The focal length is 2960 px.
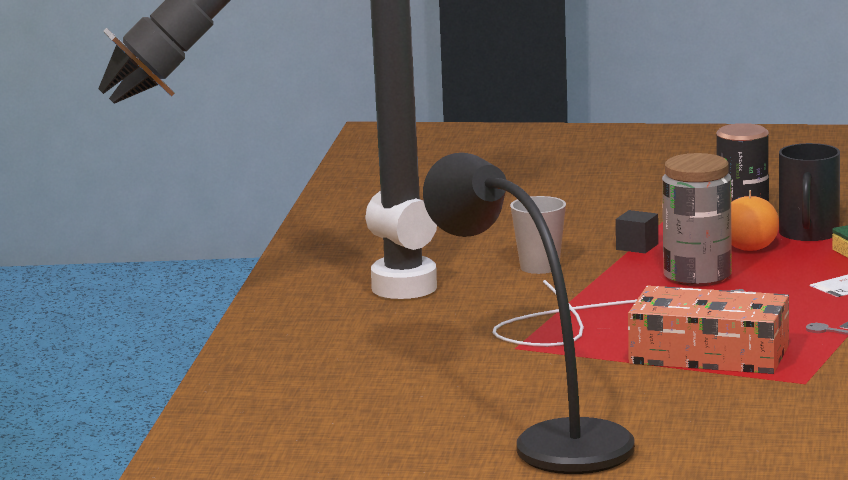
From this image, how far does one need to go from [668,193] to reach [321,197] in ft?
1.971

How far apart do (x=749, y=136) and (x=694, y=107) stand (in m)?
2.253

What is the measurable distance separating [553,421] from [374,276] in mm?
507

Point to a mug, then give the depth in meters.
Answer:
(809, 191), 3.651 meters

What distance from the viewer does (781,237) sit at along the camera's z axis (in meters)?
3.722

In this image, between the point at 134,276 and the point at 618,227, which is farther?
the point at 134,276

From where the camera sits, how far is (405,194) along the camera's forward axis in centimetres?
352.1

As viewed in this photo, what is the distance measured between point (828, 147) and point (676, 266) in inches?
12.12

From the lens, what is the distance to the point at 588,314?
136.90 inches

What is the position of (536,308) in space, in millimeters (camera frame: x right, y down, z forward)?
(133, 81, 3505)

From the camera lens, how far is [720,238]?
354.1 centimetres

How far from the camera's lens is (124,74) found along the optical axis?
3.253 meters

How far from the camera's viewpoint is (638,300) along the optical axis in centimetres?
333.4

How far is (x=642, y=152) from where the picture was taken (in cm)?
409.8

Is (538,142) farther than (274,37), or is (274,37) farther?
(274,37)

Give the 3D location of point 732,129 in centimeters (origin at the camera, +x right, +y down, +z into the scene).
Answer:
(39.1, -14.0, 375.4)

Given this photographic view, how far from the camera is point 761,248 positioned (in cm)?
366.5

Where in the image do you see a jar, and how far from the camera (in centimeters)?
[697,219], 352.5 centimeters
